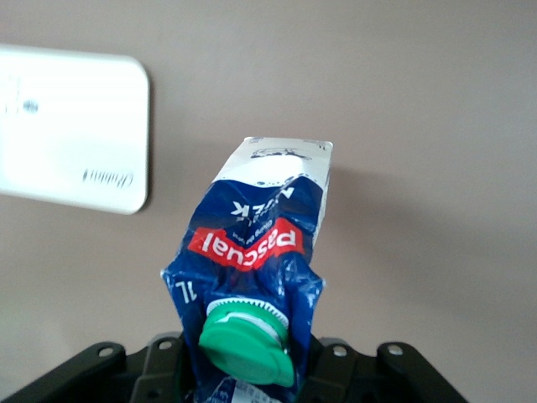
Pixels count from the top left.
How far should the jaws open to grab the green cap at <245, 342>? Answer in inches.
1.2 inches

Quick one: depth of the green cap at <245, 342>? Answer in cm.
10.7 centimetres

